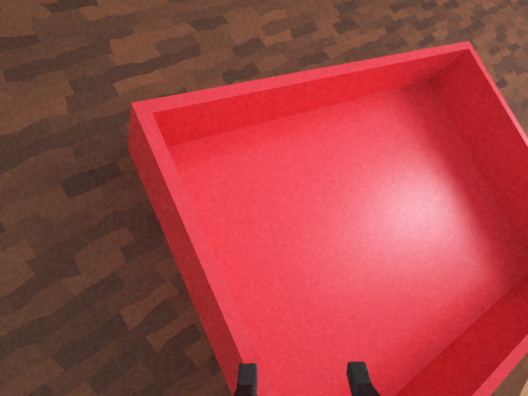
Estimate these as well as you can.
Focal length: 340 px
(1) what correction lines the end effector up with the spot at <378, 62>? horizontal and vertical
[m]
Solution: Lining the jaws up with the spot at <378, 62> requires a translation of 0.072 m to the right and 0.095 m up.
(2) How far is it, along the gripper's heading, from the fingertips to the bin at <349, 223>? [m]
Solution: The gripper's remaining advance to be level with the bin is 0.143 m.
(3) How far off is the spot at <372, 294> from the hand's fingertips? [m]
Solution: Straight-line range from the fingertips to the spot at <372, 294>: 0.142 m.
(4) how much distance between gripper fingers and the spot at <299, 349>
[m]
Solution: The spot at <299, 349> lies roughly 0.097 m from the fingertips.
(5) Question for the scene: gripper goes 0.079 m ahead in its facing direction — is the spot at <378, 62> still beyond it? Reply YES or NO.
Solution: YES
